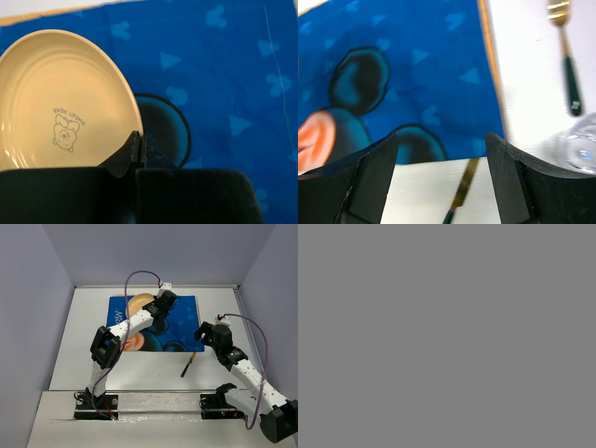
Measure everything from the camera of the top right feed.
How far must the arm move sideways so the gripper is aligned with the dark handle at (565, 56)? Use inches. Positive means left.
-6.9
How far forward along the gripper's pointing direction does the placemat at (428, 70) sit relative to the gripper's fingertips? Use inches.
7.4
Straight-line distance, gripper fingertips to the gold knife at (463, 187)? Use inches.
6.4
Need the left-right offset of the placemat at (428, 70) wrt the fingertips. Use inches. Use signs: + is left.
1.1
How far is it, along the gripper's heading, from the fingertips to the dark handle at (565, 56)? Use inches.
5.8
